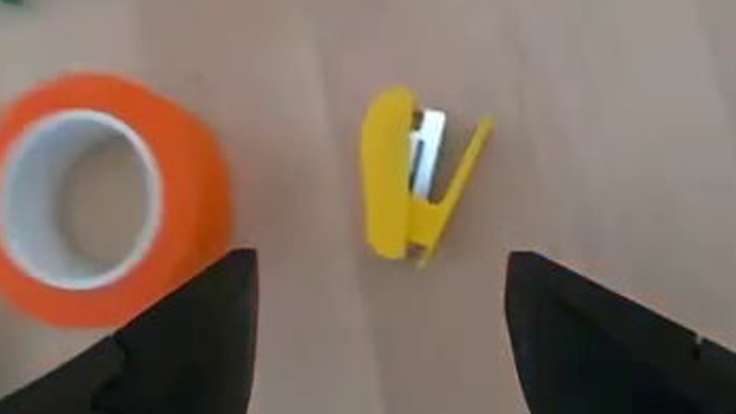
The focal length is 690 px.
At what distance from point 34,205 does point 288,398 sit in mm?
81

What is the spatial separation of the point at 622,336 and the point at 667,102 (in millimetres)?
105

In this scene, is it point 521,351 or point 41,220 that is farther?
point 41,220

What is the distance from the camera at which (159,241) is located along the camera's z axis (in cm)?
15.6

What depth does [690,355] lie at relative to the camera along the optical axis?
2.95 inches

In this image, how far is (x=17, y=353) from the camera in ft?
0.605

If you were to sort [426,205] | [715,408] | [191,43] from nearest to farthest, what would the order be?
[715,408]
[426,205]
[191,43]

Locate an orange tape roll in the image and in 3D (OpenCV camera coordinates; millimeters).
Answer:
(98, 197), at (-74, -3, 184)

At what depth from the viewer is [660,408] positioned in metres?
0.070

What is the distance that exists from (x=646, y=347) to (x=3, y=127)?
0.150m

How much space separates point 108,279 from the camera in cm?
15.5

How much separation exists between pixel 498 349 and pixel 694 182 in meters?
0.060

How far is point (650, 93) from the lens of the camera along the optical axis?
6.56 inches

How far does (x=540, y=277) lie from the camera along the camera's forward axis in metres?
0.097

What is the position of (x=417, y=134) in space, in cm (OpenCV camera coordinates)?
(1.1, -1.7, 16.2)

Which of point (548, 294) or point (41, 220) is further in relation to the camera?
point (41, 220)

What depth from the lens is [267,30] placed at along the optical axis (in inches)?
7.09

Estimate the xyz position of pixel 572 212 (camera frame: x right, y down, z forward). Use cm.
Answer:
(4.8, 0.1, 16.8)

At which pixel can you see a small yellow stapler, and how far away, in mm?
(413, 178), 160 mm
